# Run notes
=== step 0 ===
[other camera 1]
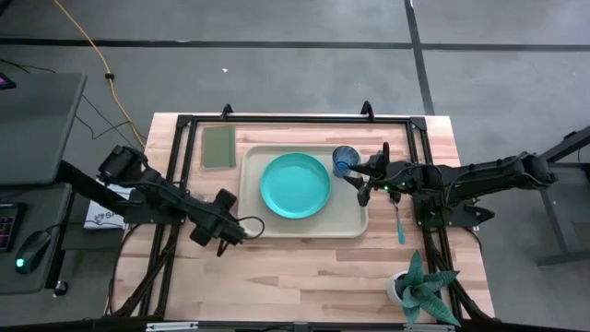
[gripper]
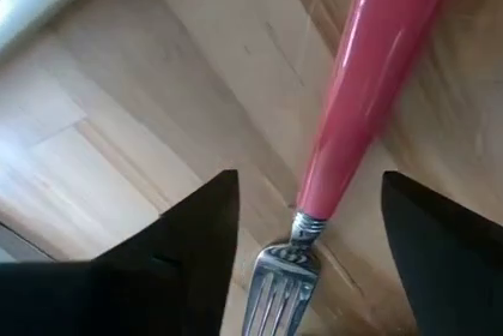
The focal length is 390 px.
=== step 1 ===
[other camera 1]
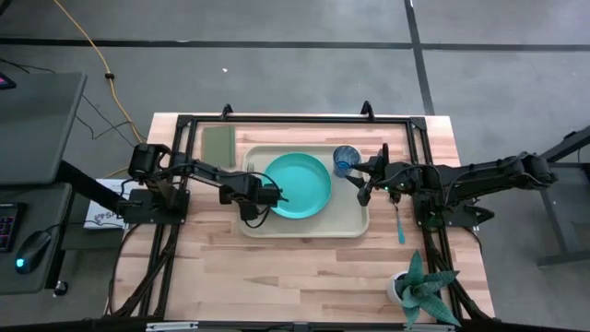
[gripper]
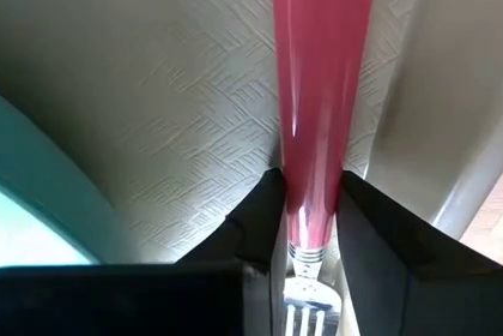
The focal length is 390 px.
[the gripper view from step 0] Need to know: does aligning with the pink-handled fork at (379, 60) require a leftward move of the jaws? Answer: No.
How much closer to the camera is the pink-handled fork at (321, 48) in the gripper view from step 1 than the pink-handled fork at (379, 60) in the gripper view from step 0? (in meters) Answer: 0.020
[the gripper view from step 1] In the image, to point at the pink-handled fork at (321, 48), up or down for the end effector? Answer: up
